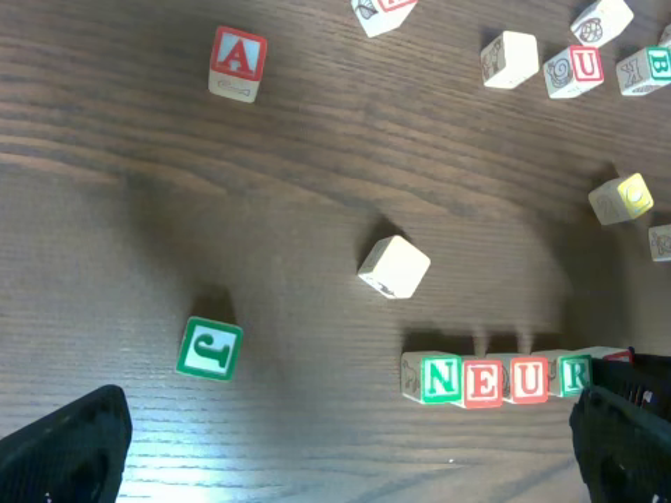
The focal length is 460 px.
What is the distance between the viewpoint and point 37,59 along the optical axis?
0.269 m

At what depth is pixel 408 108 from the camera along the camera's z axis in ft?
1.105

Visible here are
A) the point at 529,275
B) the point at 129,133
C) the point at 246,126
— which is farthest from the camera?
the point at 529,275

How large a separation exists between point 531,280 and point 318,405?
19.1 centimetres

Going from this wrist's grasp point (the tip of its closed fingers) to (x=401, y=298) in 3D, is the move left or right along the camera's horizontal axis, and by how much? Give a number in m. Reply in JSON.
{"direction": "right", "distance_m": 0.045}

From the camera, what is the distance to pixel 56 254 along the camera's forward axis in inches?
10.23

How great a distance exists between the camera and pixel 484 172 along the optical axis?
0.349m

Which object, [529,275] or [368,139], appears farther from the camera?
[529,275]

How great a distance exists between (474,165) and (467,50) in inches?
3.70

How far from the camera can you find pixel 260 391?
284mm

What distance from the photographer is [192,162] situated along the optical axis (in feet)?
0.943

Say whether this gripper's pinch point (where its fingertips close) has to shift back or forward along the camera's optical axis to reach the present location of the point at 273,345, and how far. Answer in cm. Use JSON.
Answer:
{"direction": "forward", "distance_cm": 19.4}

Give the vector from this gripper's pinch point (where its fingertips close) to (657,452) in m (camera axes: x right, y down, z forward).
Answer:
(0.049, -0.002, -0.026)

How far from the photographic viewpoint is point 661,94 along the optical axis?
1.367 feet

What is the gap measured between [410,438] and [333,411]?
59 mm

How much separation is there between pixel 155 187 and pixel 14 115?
0.086 m

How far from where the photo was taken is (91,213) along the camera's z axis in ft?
0.878

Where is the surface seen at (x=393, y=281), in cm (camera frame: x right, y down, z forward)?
(3.7, 1.9, 28.5)

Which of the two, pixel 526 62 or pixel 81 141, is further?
pixel 526 62

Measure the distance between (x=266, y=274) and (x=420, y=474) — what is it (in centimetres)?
17.2

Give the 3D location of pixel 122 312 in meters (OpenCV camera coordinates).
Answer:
(-0.124, 0.035, 0.266)

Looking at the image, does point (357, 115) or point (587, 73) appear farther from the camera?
point (587, 73)

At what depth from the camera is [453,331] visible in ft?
1.071

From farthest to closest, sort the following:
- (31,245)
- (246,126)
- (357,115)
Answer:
1. (357,115)
2. (246,126)
3. (31,245)

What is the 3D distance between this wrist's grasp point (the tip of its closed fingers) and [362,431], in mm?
222

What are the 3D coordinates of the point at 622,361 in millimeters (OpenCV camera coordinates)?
(194, 74, 300)

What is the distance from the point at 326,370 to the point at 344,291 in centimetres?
5.4
